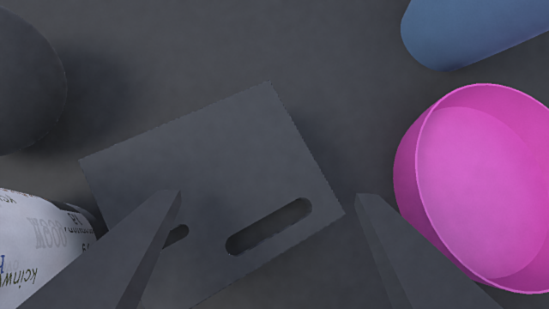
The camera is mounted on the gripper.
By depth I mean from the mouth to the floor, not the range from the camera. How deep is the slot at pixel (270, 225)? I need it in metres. around 0.009 metres
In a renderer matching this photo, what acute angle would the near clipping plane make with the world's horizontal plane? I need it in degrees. around 18°
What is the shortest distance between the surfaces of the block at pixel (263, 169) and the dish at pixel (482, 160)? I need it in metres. around 0.051 metres
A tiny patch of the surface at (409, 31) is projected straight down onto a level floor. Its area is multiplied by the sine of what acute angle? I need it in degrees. around 12°
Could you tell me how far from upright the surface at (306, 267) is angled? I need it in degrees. around 90°
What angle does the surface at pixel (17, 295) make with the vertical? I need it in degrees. around 0°
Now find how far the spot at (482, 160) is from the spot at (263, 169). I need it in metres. around 0.158 metres
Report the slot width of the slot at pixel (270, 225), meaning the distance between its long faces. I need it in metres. around 0.008 metres
